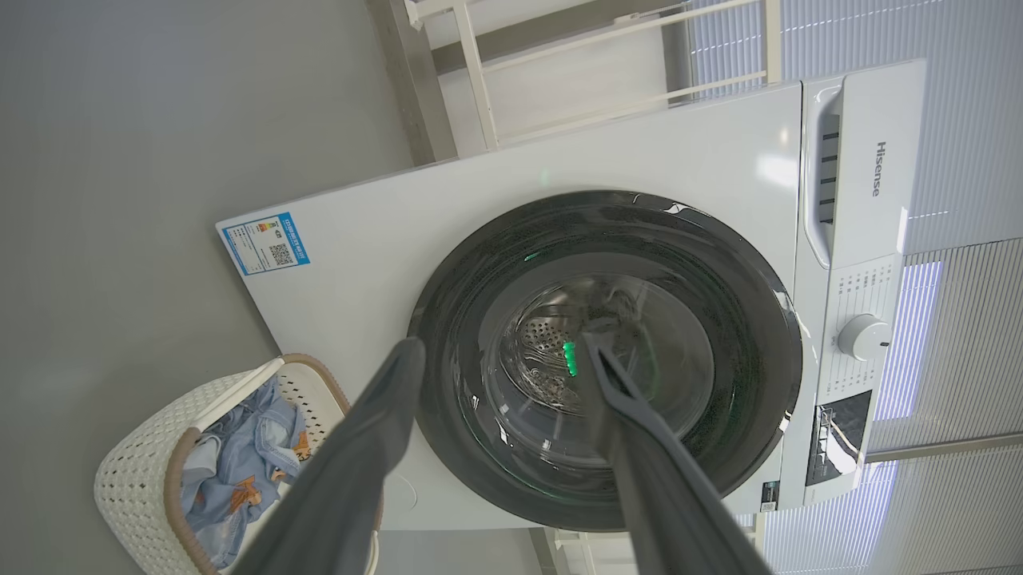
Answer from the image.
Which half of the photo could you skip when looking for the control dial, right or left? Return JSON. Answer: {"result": "left"}
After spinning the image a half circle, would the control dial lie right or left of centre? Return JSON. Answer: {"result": "left"}
